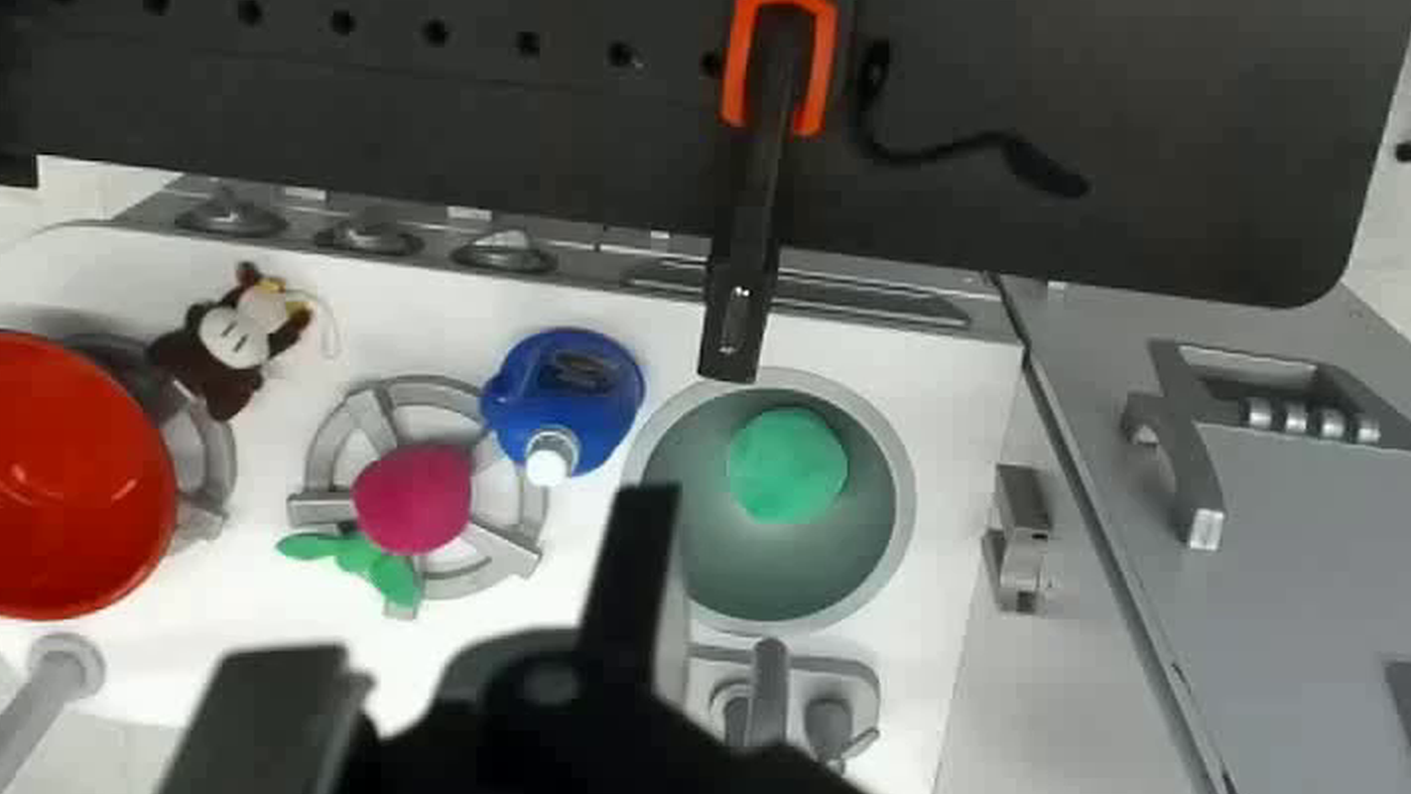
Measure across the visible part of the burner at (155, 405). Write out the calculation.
Actual size ≈ 11.4 cm
Edge pixels: (118, 336), (222, 526)
Apparent size = √((222 − 118)² + (526 − 336)²) = 217 px
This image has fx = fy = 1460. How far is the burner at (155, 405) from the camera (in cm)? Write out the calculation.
Depth = focal length × actual size ÷ apparent size = 1460 × 11.4 ÷ 217 = 76.7 cm
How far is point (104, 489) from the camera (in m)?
0.767
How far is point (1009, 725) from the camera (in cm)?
72.5
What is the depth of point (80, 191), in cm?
103.2
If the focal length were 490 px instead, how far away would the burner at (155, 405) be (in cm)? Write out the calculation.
Depth = focal length × actual size ÷ apparent size = 490 × 11.4 ÷ 217 = 25.7 cm
